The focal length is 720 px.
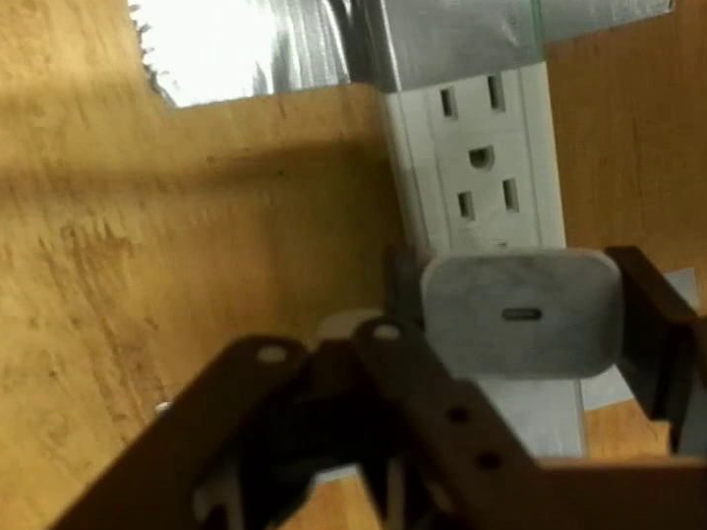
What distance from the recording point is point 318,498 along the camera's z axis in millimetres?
261

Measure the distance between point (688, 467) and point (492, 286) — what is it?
6.2cm

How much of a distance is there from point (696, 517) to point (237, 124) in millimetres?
164

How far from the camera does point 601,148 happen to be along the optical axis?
8.82 inches

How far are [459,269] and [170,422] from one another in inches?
2.74

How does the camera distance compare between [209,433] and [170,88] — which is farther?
[170,88]

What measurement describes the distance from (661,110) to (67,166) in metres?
0.180

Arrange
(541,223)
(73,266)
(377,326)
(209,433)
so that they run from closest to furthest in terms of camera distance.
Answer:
(209,433)
(377,326)
(541,223)
(73,266)

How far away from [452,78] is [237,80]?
0.205 ft

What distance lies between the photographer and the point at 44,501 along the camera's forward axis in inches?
9.89

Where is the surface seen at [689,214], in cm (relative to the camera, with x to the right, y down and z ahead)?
(11.3, -1.7, 23.5)

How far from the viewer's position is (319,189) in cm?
22.1

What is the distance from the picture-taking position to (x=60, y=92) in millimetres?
204

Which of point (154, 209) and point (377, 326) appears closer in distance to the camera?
point (377, 326)

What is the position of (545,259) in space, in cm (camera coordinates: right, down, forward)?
(3.9, -0.1, 14.6)

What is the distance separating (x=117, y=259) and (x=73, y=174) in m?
0.028

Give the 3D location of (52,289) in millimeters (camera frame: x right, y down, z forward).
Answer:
(-91, 7, 225)

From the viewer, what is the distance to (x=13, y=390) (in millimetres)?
235

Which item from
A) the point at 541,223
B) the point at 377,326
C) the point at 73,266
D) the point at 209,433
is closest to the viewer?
the point at 209,433

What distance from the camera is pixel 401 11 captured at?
17.8 cm

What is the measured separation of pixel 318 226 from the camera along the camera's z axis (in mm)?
225

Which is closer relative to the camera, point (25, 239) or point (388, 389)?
point (388, 389)

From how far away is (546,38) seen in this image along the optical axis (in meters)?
0.210
